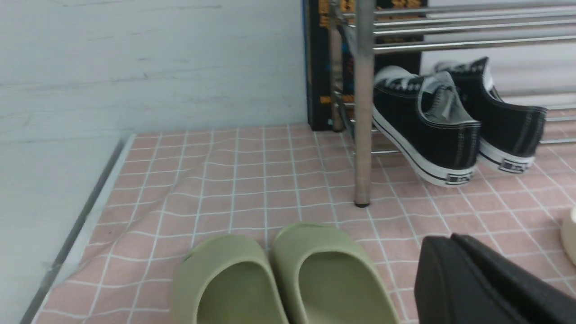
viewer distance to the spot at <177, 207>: 59.0cm
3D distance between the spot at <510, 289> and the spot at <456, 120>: 44.8cm
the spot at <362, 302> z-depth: 41.0cm
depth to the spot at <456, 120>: 50.1cm
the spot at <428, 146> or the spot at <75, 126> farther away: the spot at <75, 126>
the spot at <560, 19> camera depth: 54.8cm
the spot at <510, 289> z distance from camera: 9.0cm
